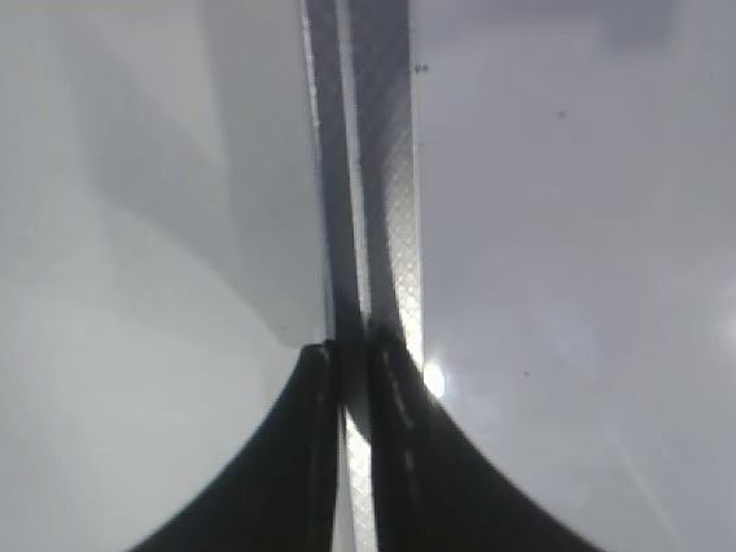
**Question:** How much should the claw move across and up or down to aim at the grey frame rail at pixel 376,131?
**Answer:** Move 0.00 m right and 0.05 m up to align with the grey frame rail at pixel 376,131.

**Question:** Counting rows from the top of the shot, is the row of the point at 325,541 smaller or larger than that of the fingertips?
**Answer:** The row number is larger for the point at 325,541.

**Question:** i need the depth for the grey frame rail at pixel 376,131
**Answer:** Around 0.10 m.

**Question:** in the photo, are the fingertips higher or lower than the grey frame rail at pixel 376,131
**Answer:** The fingertips are lower in the photo.

